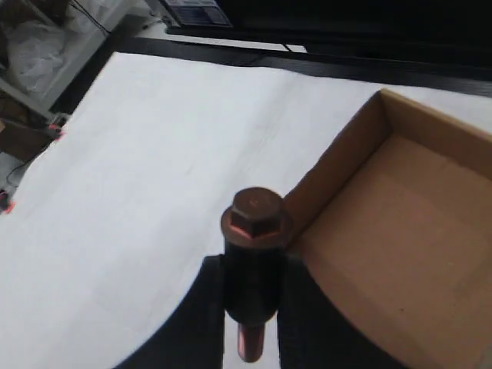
- What's the as-the-crow-flies distance from the box at (x=392, y=209) to the white cloth at (x=108, y=234)?
(A) 24.9 inches
(B) 12.3 inches
- (B)
- How far from the camera would you say the box at (x=392, y=209) is?
(A) 24.2 inches
(B) 52.3 inches
(C) 5.2 inches
(D) 11.2 inches
- (D)
- Can I get the width of the bolt at (x=257, y=209)?
- 0.5 inches.
- Work out how far the bolt at (x=257, y=209) is from the camera's viewpoint.
(A) 6.0 inches
(B) 3.9 inches
- (B)
